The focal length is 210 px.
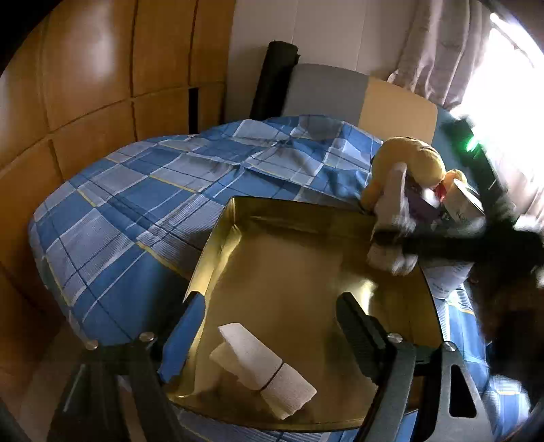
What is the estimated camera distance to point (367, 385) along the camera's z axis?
16.5cm

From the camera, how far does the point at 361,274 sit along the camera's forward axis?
0.902 feet

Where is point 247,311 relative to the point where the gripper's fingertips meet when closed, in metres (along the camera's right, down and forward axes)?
(-0.025, 0.050, 0.094)

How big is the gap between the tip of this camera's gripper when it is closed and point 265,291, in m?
0.121

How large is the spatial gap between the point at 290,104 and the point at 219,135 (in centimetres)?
46.1

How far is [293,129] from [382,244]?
654 millimetres

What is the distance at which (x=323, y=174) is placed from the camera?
0.487 m

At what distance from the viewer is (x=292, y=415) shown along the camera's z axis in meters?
0.142

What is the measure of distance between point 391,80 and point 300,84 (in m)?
0.526

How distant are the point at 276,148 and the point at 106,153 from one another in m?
0.680

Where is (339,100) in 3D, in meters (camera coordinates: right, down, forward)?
(0.325, -0.638, 0.782)

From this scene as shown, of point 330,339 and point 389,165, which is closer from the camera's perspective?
point 330,339

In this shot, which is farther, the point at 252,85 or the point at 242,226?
the point at 252,85

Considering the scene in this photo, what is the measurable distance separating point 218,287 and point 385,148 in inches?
15.16

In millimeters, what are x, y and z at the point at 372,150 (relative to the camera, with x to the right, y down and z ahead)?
(359, -302, 616)

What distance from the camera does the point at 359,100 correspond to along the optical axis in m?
0.747

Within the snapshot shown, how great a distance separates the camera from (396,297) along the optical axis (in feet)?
0.809

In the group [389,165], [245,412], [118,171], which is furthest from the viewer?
[118,171]

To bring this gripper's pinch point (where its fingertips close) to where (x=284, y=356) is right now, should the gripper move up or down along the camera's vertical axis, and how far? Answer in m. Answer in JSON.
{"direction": "down", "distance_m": 0.089}

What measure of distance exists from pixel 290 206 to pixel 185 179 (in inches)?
10.08

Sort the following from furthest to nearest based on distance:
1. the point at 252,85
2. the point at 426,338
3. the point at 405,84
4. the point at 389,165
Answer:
the point at 252,85 > the point at 405,84 > the point at 389,165 > the point at 426,338

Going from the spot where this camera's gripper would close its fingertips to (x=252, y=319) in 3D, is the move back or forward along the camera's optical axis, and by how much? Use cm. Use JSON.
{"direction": "forward", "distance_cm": 8.8}

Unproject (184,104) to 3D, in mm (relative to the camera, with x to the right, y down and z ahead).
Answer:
(-458, -708, 881)

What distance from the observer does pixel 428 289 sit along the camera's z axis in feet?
0.658

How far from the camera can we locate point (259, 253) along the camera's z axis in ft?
0.949

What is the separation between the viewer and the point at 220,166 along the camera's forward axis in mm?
459

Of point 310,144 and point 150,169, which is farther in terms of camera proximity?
point 310,144
